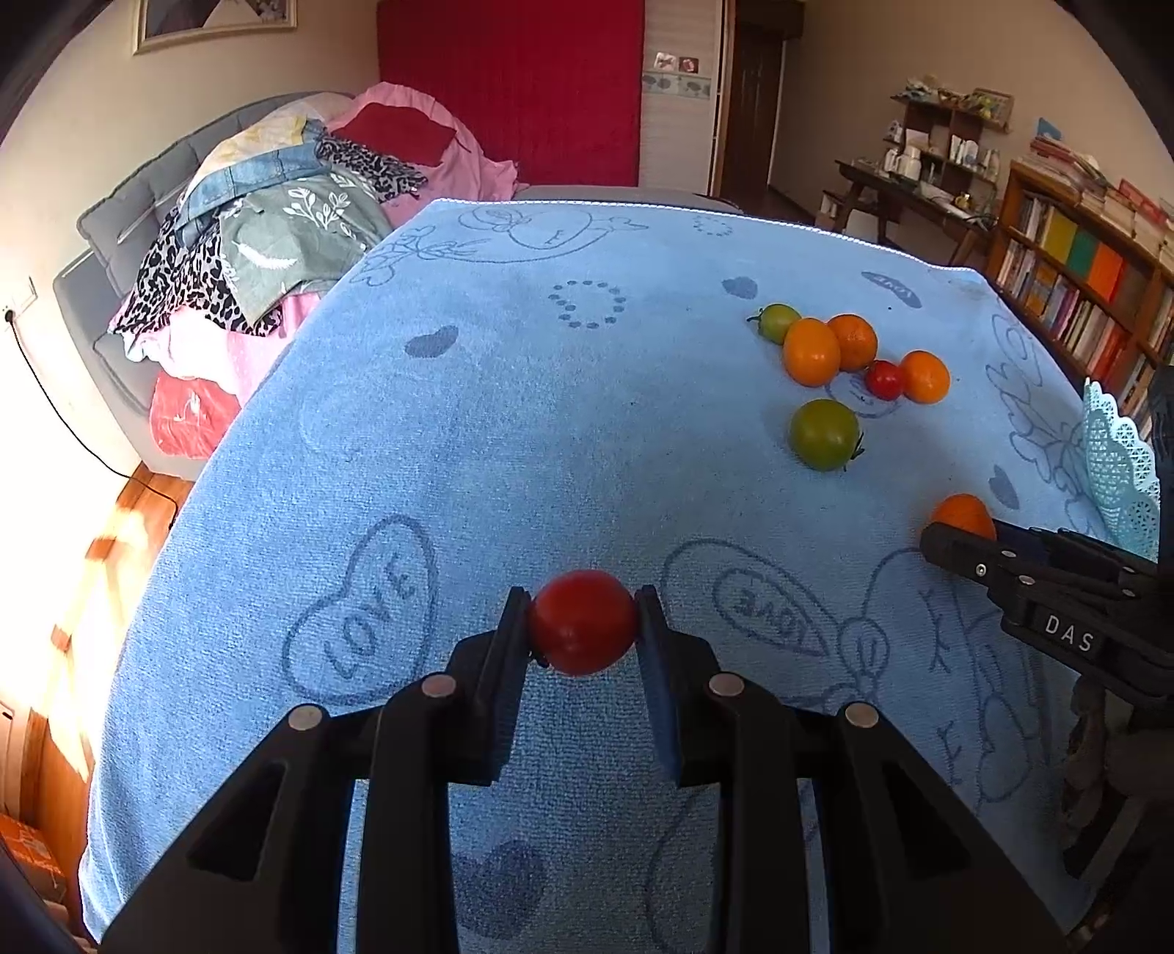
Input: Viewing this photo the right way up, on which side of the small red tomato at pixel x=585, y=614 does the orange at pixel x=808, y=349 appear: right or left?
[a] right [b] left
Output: a
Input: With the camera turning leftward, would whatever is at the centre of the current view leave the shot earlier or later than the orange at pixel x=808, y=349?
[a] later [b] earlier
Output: a
